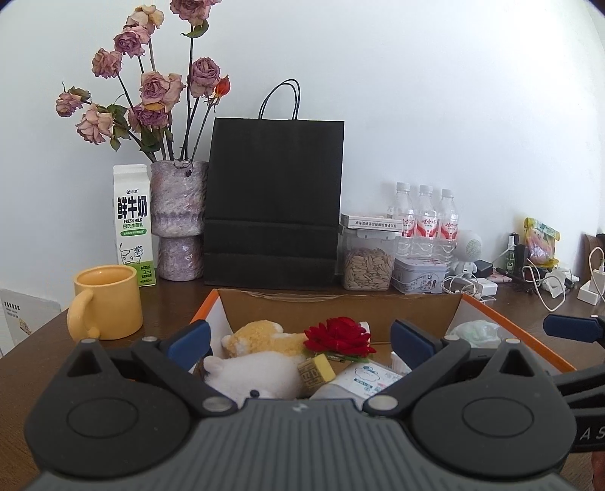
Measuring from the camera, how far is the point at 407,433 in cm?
4.8

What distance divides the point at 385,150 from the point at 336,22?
0.366 metres

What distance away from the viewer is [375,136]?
0.603 m

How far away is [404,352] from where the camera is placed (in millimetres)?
117

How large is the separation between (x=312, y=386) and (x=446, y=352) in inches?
5.35

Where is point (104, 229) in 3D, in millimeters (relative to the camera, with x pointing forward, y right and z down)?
(607, -513, -61)

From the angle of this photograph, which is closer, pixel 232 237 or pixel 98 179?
pixel 232 237

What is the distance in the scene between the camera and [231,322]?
0.328 m

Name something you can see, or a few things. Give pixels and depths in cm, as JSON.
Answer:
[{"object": "seed jar", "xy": [367, 261], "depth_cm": 53.9}, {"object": "wipes pack", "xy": [369, 380], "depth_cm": 19.3}, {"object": "yellow plush toy", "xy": [265, 334], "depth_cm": 25.7}, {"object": "open cardboard box", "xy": [340, 308], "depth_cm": 33.1}, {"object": "yellow mug", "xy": [108, 300], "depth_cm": 28.2}, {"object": "white plush toy", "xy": [257, 372], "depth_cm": 19.3}]

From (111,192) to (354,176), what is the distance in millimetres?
604

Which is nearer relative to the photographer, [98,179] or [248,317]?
[248,317]

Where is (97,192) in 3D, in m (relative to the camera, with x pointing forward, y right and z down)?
(0.586, -0.531, -0.157)

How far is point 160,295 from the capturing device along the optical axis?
18.05 inches

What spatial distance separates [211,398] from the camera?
6.0 centimetres

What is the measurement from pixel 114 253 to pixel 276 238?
1.482 feet

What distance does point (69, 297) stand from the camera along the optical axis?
638 mm

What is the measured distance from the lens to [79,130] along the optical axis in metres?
0.341

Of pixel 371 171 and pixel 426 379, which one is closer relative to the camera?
pixel 426 379
